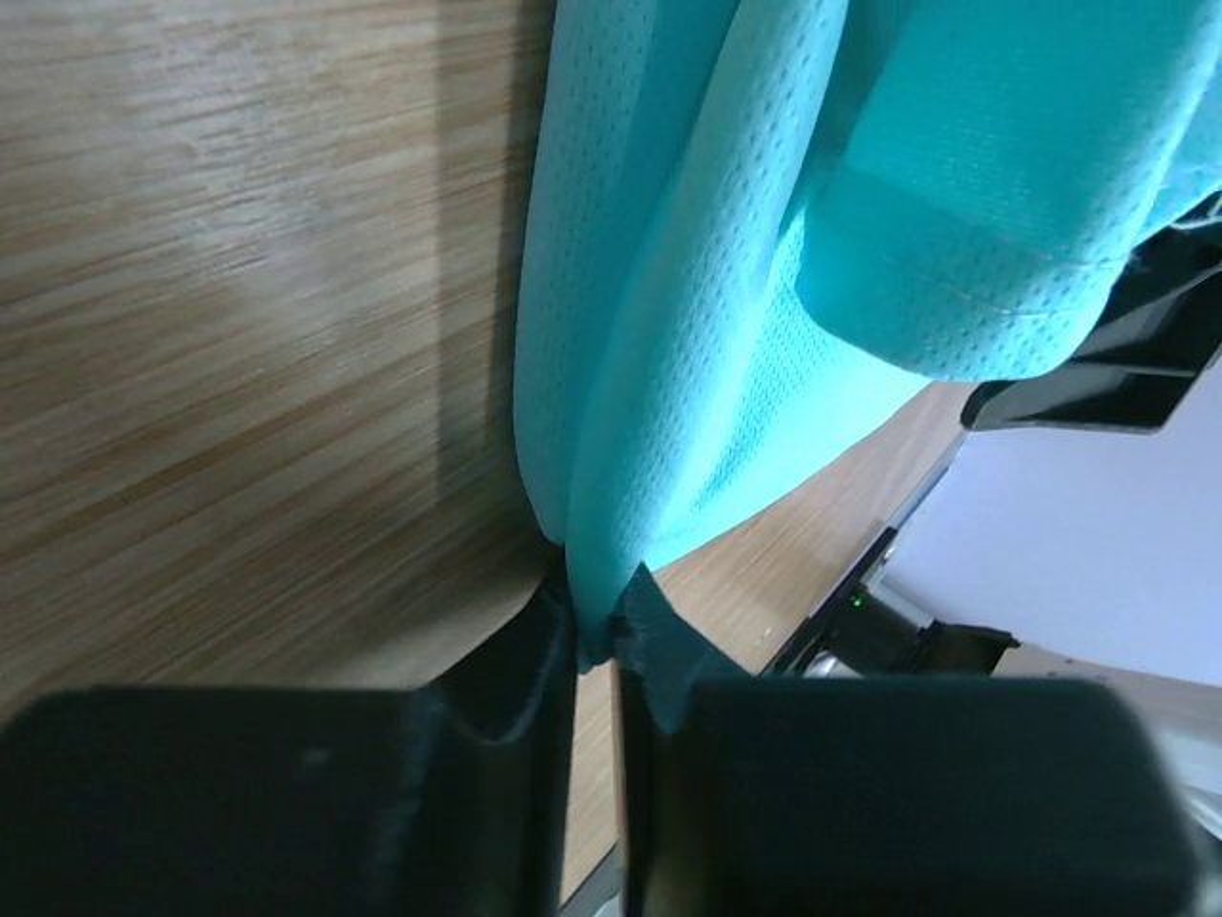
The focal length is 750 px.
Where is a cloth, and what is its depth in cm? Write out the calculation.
Location: (812, 209)
Edge pixels: (518, 330), (1089, 330)
Apparent size = 1089 - 518 = 571 px
Actual size ≈ 8.0 cm
Distance = focal length · actual size / apparent size = 750 · 8.0 / 571 = 10.5 cm
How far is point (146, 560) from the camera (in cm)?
7.1
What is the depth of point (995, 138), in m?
0.092
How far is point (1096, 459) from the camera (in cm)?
74.6
